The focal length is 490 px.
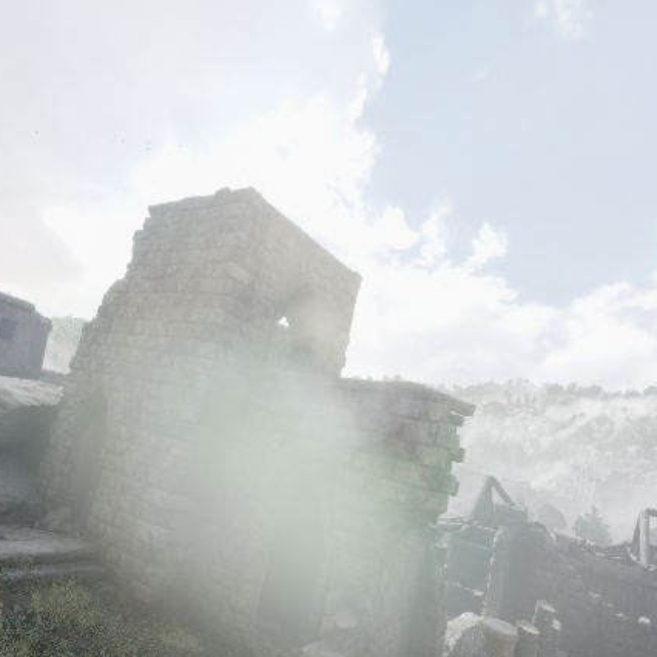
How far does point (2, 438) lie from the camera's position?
1420 centimetres

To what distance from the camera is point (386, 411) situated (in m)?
10.3

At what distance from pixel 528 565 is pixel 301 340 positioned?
15674 millimetres

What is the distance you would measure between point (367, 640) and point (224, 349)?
727cm

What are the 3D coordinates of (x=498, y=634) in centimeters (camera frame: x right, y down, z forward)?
(285, 514, 792)

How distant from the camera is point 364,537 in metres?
9.63

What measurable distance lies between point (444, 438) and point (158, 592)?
752 centimetres

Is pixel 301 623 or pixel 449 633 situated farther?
pixel 449 633

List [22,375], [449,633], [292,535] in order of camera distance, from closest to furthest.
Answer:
[292,535] < [449,633] < [22,375]

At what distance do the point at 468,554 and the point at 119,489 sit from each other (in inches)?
911

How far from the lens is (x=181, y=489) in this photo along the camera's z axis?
1142 cm

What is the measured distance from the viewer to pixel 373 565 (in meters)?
9.30

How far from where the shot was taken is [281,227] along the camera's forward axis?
14155 mm

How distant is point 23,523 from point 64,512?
3.20ft

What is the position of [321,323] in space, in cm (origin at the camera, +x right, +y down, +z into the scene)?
(-24, -12, 1592)

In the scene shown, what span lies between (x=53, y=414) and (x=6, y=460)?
2000 millimetres

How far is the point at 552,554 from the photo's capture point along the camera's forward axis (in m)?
21.5

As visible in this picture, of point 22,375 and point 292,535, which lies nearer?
point 292,535

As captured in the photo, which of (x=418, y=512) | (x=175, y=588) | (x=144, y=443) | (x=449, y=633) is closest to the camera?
(x=418, y=512)

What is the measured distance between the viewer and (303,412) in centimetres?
1140

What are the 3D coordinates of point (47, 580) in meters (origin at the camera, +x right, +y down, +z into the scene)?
(-6.08, 5.46, 10.19)

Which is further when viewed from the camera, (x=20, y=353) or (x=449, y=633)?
(x=20, y=353)

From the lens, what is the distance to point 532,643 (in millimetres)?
10573
